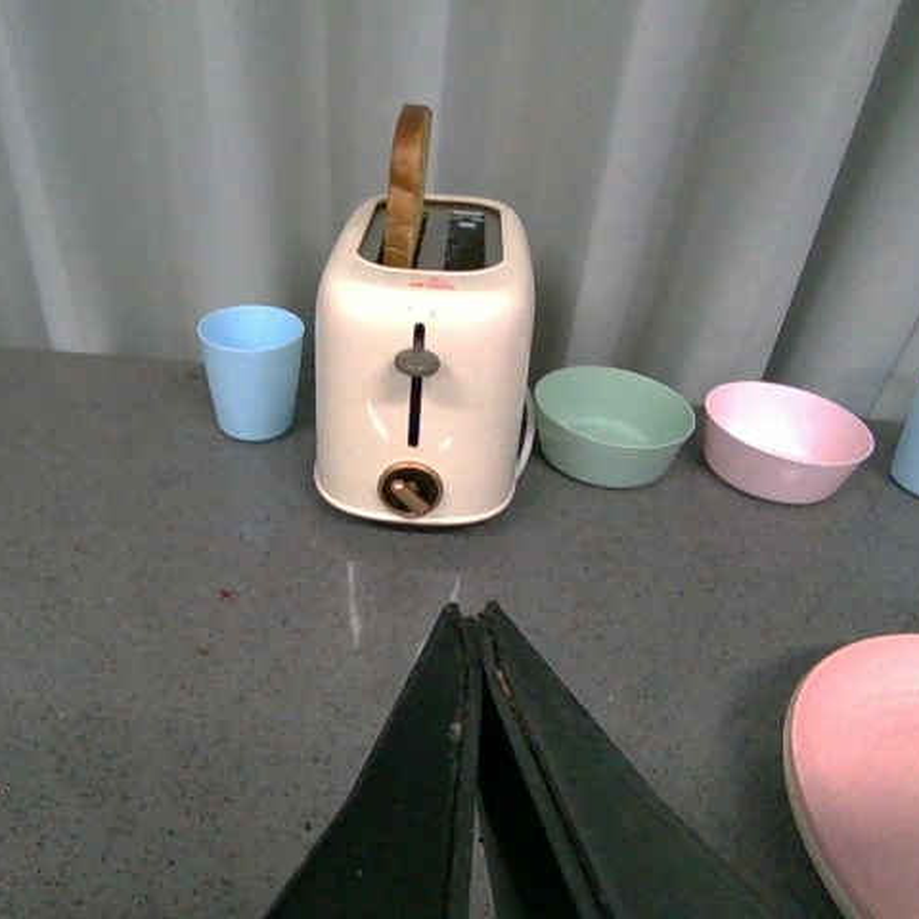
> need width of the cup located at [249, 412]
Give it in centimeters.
6.5 centimetres
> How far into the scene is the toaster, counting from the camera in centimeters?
43.6 centimetres
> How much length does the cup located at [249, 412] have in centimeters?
10.7 centimetres
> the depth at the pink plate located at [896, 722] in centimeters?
37.9 centimetres
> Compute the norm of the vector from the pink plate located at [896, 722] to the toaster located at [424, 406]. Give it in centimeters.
29.1 centimetres
